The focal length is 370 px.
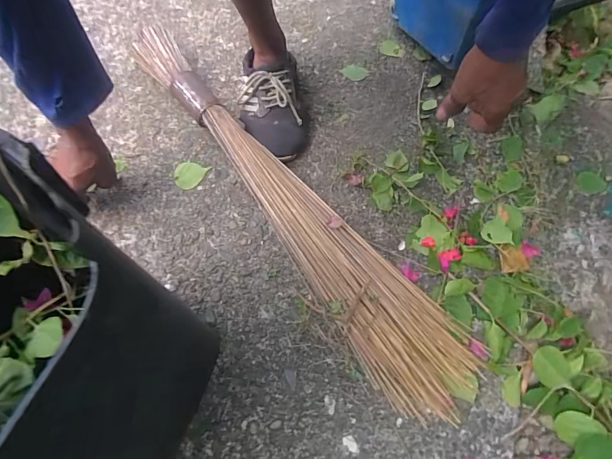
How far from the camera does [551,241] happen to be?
1.980 ft

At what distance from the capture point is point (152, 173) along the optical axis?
62.8 centimetres

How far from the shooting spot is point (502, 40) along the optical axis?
36.7 cm

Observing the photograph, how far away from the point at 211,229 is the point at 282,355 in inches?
8.73

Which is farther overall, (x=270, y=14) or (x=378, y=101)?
(x=378, y=101)

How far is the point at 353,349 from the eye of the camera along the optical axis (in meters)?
0.507

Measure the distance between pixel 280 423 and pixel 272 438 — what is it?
0.064 feet

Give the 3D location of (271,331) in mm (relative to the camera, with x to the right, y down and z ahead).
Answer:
(-49, 145, 530)

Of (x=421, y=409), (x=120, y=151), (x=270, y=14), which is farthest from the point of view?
(x=120, y=151)

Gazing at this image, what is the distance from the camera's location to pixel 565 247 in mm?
597

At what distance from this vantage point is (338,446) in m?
0.478

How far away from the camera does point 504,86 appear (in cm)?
39.7

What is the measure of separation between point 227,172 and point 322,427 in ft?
1.348

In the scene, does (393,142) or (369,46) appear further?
(369,46)

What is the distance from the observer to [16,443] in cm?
28.5

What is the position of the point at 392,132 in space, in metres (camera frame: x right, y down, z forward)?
(0.156, -0.175, 0.677)

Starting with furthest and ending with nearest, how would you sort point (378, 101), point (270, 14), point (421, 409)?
point (378, 101) → point (270, 14) → point (421, 409)

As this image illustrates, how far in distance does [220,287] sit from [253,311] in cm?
6.2

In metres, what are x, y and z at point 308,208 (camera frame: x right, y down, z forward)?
(0.003, -0.032, 0.564)

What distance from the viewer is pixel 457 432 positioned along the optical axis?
491 millimetres

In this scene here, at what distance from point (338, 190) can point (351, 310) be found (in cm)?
21.0

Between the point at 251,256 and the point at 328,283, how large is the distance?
12.8 centimetres
